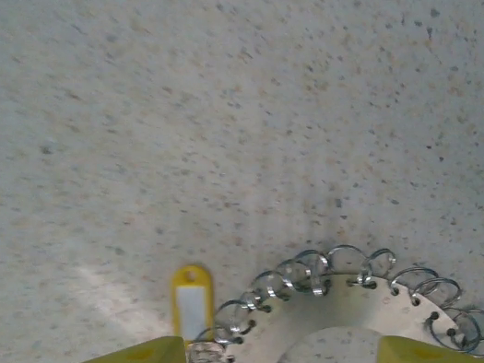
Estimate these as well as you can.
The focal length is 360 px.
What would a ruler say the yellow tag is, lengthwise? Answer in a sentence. The physical length of the yellow tag comes to roughly 41 millimetres.
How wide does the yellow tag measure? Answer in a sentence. A gripper closing on the yellow tag needs an opening of about 23 millimetres.
